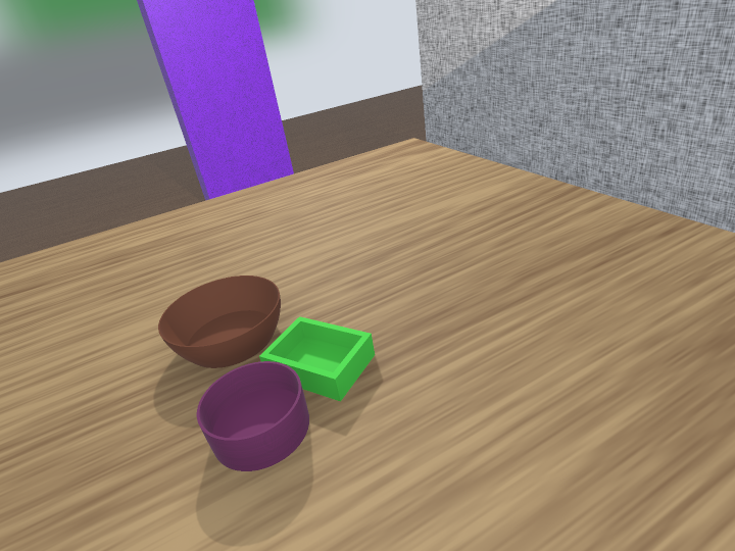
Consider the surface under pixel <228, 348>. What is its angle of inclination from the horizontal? about 77°
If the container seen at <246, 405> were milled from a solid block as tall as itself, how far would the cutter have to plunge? about 2.5 cm
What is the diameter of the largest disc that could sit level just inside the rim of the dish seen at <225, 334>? about 10.2 cm
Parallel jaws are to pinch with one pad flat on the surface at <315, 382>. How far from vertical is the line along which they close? about 90°
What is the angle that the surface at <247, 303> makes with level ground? about 61°
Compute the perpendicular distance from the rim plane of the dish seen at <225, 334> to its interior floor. about 3.2 cm
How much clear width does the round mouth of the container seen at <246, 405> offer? about 6.6 cm
